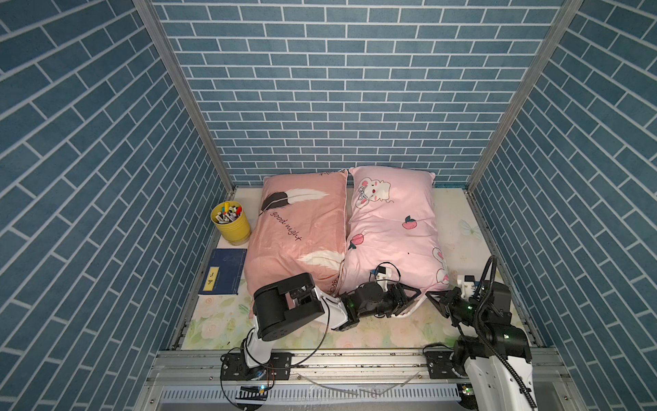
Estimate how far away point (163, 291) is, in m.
0.806
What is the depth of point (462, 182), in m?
1.260
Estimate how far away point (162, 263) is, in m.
0.789
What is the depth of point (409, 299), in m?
0.726
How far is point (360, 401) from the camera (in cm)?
70.4
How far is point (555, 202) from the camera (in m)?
0.782
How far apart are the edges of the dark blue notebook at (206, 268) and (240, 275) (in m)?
0.134
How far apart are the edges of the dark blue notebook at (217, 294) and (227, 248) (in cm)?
17.9
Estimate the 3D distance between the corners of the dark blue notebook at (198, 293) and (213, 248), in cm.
17.7
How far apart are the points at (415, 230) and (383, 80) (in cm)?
54.7
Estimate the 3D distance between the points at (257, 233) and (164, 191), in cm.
33.1
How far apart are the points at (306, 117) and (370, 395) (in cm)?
95.5
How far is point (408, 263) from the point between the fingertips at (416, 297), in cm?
10.6
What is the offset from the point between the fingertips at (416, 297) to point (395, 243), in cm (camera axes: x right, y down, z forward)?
-4.8, -15.5, 9.2
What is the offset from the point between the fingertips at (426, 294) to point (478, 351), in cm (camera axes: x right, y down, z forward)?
9.6, 10.8, -11.8
